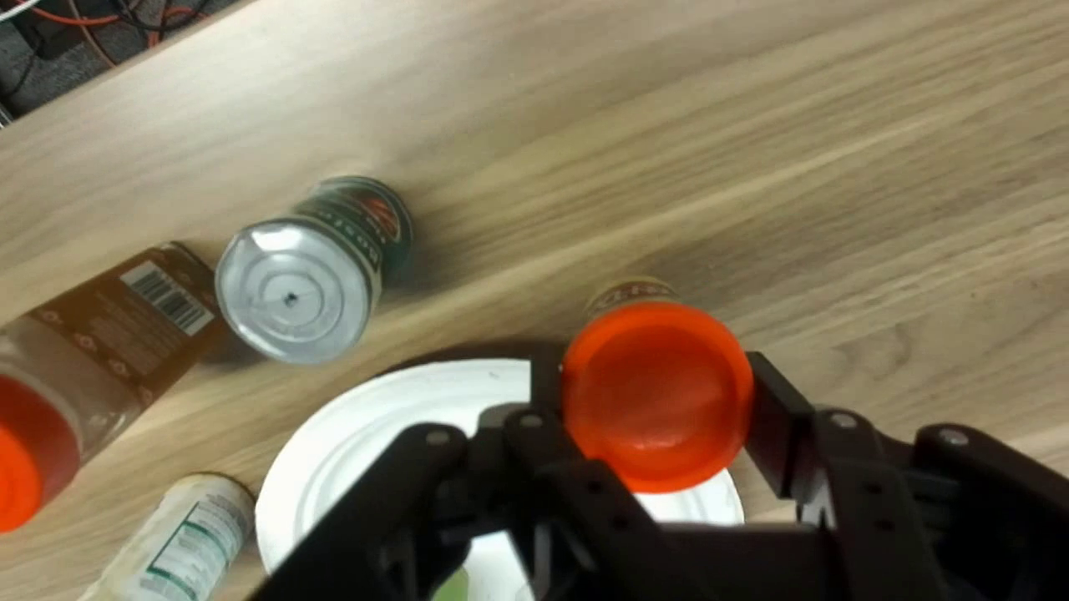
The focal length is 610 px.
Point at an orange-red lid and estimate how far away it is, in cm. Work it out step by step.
Location: (658, 376)
Endpoints: (657, 301), (657, 492)
Span in the image = 492 - 301 = 191 px
Real span ~ 5.0 cm
Depth = focal length * real span / span in the image = 610 * 5.0 / 191 = 16.0 cm
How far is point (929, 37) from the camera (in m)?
0.20
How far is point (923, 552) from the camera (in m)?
0.08
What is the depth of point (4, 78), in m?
1.26
